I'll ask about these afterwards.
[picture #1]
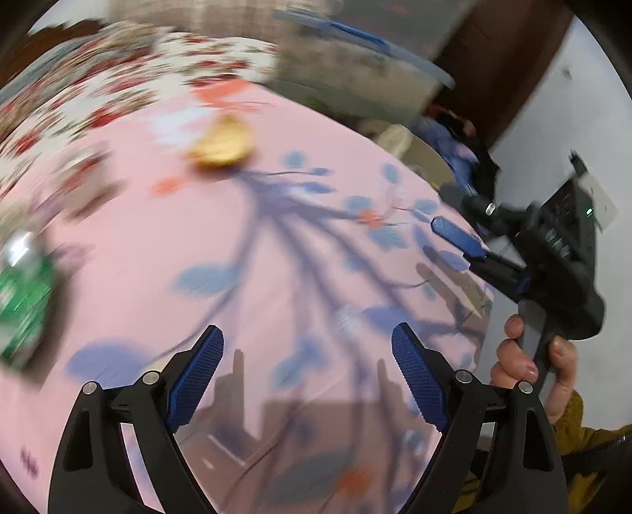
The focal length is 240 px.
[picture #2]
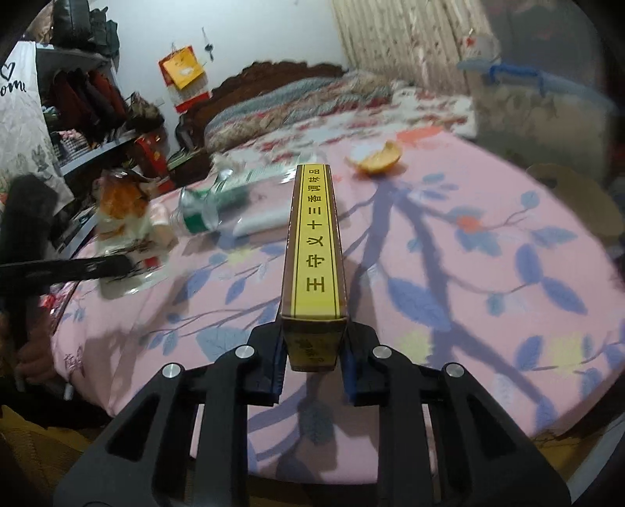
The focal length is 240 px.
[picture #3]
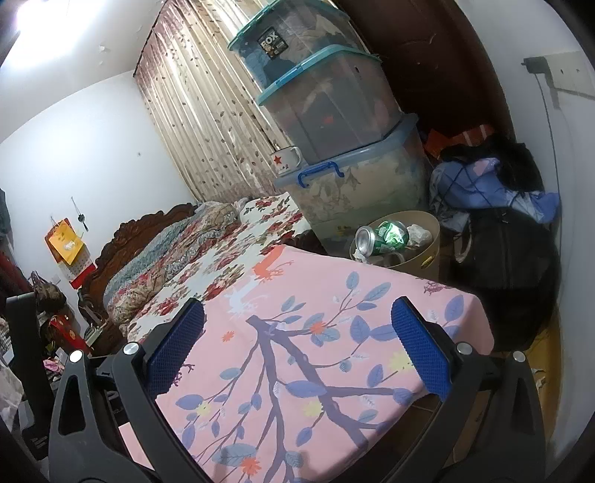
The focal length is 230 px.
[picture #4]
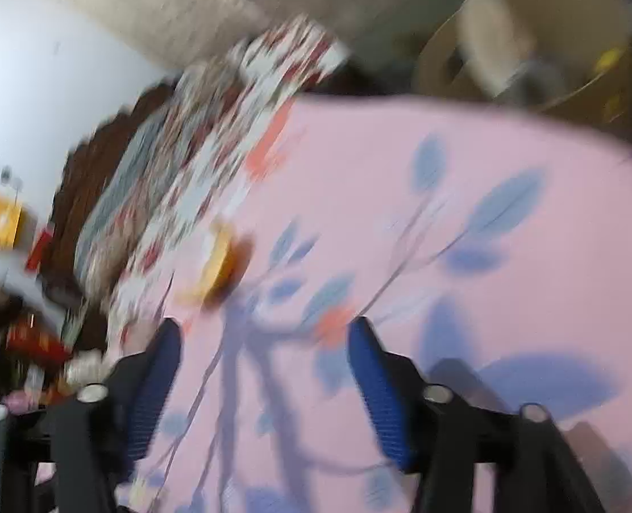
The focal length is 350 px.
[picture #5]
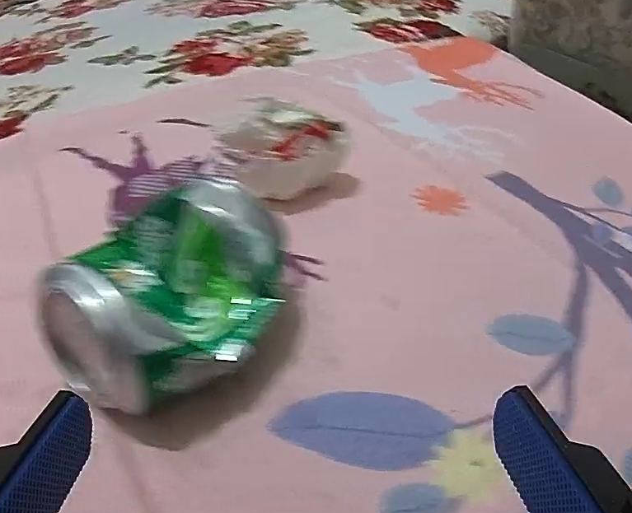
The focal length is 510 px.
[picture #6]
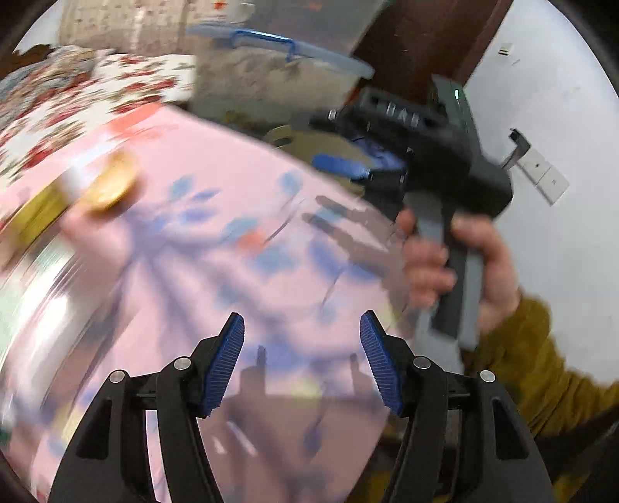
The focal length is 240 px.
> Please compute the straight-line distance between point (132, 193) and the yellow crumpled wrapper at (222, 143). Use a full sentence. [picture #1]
The actual distance between point (132, 193) and the yellow crumpled wrapper at (222, 143) is close to 10.7 centimetres.
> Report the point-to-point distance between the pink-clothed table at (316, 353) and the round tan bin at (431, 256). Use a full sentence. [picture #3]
From the pink-clothed table at (316, 353) to the round tan bin at (431, 256) it is 28.9 centimetres.
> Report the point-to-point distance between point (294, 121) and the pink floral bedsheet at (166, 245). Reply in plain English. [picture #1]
Straight-line distance, point (294, 121) to the pink floral bedsheet at (166, 245): 26.9 centimetres.
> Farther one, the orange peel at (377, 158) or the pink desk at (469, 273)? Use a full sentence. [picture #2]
Between the orange peel at (377, 158) and the pink desk at (469, 273), the more distant from the lens is the orange peel.
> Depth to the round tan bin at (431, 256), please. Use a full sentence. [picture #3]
From the lens, the round tan bin at (431, 256) is about 39.8 centimetres away.
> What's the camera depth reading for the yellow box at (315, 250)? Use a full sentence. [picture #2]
The yellow box at (315, 250) is at a depth of 9.9 centimetres.
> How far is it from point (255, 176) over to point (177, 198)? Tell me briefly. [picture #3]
The Euclidean distance from point (255, 176) to point (177, 198) measures 123.5 centimetres.
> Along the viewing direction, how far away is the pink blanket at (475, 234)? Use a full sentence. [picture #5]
In camera coordinates, the pink blanket at (475, 234) has a depth of 28.6 centimetres.
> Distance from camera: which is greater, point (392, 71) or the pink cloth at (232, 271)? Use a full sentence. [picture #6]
Between point (392, 71) and the pink cloth at (232, 271), the one lying at greater depth is point (392, 71).
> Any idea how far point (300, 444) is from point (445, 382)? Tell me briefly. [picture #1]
The estimated distance from point (445, 382) to point (300, 444) is 10.3 centimetres.
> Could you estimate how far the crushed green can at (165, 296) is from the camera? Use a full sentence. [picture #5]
The estimated depth of the crushed green can at (165, 296) from the camera is 20.8 centimetres.
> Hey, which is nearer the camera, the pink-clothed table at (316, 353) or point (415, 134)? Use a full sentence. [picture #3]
Weighing the pink-clothed table at (316, 353) against point (415, 134) for camera distance, the nearer is the pink-clothed table at (316, 353).
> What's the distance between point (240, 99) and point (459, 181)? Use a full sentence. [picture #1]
A string stretched from point (240, 99) to point (459, 181) would measure 77.0 centimetres.
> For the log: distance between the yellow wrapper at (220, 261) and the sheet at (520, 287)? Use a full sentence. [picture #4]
From the yellow wrapper at (220, 261) to the sheet at (520, 287) it is 25.7 centimetres.
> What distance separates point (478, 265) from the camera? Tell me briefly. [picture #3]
The photo places point (478, 265) at a depth of 51.4 centimetres.
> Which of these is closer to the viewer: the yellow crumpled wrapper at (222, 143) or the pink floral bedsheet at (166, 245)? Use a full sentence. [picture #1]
Of the yellow crumpled wrapper at (222, 143) and the pink floral bedsheet at (166, 245), nearest the camera position is the pink floral bedsheet.
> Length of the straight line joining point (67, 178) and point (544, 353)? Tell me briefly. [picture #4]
Straight-line distance, point (67, 178) to point (544, 353): 256.2 centimetres.
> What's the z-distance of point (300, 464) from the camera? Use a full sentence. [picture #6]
As far as I can tell, point (300, 464) is 11.8 centimetres from the camera.
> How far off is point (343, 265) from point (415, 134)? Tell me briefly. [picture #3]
The distance from point (415, 134) to point (343, 265) is 66.0 centimetres.
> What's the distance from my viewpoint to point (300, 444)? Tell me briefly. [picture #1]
The photo places point (300, 444) at a depth of 12.1 centimetres.
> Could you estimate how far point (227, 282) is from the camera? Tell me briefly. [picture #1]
The distance from the camera to point (227, 282) is 16.3 centimetres.
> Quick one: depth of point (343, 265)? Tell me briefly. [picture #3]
Measured from the camera, point (343, 265) is 45.0 centimetres away.
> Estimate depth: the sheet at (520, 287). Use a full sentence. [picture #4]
The distance from the camera to the sheet at (520, 287) is 12.5 centimetres.
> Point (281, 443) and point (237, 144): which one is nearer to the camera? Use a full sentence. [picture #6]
Weighing point (281, 443) against point (237, 144) for camera distance, the nearer is point (281, 443).
